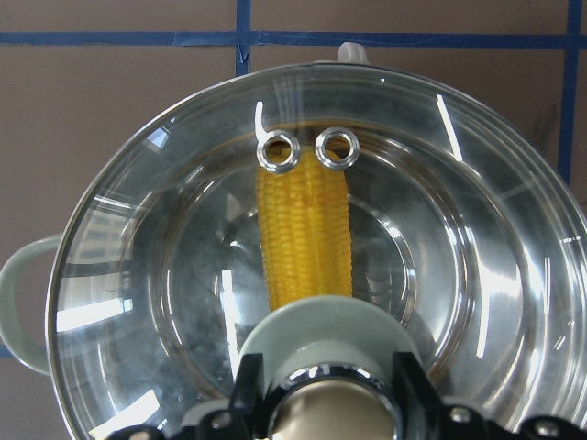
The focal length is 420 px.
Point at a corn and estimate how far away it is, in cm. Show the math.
Pixel: (303, 205)
Endpoints: (260, 231), (348, 223)
Apparent size = √((348 − 260)² + (231 − 223)²) = 88 px
Actual size ≈ 4.9 cm
Distance from the camera = focal length × actual size ÷ apparent size = 420 × 4.9 ÷ 88 = 23.4 cm
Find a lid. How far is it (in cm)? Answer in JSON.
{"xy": [451, 243], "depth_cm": 25.6}
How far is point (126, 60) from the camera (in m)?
0.309
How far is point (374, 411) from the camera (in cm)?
13.2
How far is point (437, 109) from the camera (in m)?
0.188
